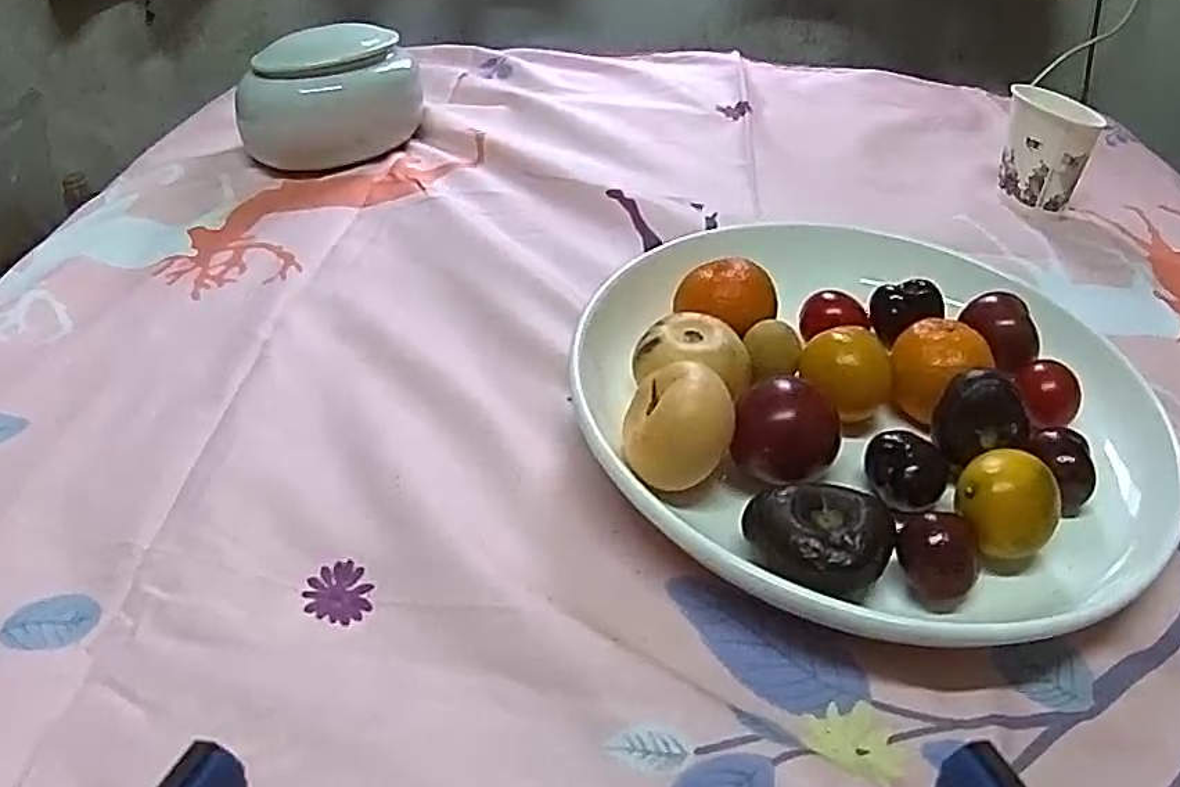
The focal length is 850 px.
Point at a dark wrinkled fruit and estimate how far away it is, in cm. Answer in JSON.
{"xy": [821, 534], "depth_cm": 25.7}
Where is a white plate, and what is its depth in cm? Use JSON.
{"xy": [1107, 553], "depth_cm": 27.9}
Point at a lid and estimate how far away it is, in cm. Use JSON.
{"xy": [328, 46], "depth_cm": 51.0}
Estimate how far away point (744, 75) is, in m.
0.673
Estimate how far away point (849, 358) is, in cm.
31.6
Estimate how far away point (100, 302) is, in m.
0.412
